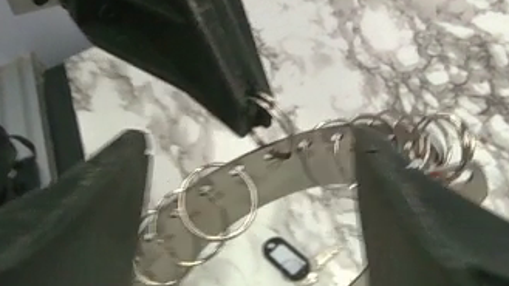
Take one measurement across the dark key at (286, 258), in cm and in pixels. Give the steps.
True size: about 4.9 cm
Edge pixels: (267, 239), (307, 278)
Apparent size = sqrt((307 - 267)^2 + (278 - 239)^2) = 56 px
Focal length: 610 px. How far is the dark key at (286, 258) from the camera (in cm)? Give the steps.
Distance from the camera = focal length * true size / apparent size = 610 * 4.9 / 56 = 53.4 cm
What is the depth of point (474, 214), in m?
0.090
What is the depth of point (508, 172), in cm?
51.6
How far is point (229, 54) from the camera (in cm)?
17.7
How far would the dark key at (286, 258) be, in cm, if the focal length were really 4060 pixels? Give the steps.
Distance from the camera = focal length * true size / apparent size = 4060 * 4.9 / 56 = 355.2 cm
